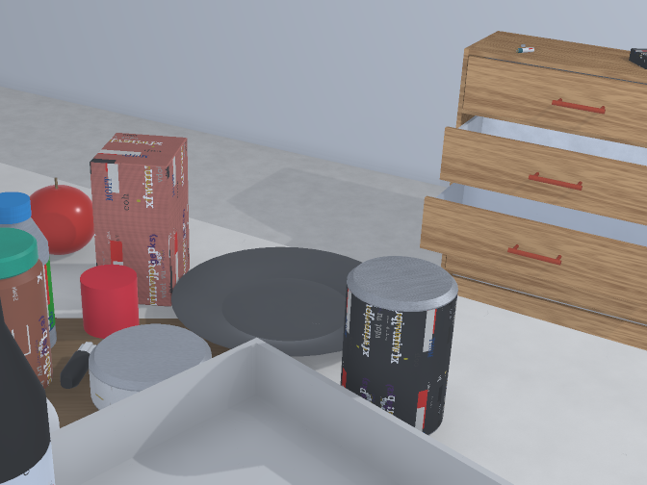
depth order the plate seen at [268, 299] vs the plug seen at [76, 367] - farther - the plate
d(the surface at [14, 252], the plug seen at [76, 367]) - 10.5 cm
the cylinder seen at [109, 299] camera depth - 72.3 cm
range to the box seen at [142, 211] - 75.2 cm
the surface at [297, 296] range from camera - 80.4 cm
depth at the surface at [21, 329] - 62.7 cm
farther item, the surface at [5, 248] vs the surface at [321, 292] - the surface at [321, 292]
